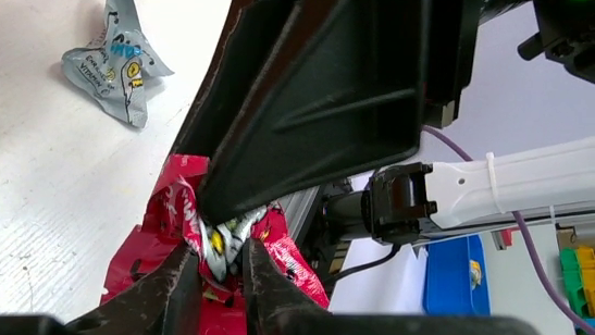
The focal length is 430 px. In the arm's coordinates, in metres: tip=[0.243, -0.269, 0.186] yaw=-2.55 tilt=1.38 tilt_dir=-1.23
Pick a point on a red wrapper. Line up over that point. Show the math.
Red wrapper: at (158, 225)
Going straight down, the gripper lands at: (3, 293)
Error right in the picture ~ -0.022 m (as if seen from straight overhead; perspective puts the point's pixel right of the landing spot)
Error up in the picture ~ 0.004 m
Picture right, in the arm's axes = (cos(yaw), sin(yaw)) = (cos(-2.55), sin(-2.55)) = (-0.830, -0.558)
Picture up, in the arm's axes = (-sin(yaw), cos(yaw)) = (0.558, -0.830)
Move = error right * picture right + error up * picture up = -0.022 * (-0.830, -0.558) + 0.004 * (0.558, -0.830) = (0.020, 0.009) m
Target = tip + move = (0.243, -0.269) + (0.020, 0.009) = (0.263, -0.260) m
Distance to move = sqrt(0.020**2 + 0.009**2) = 0.022 m
Lined up before the move (within 0.02 m)? 0.022 >= 0.02, so no
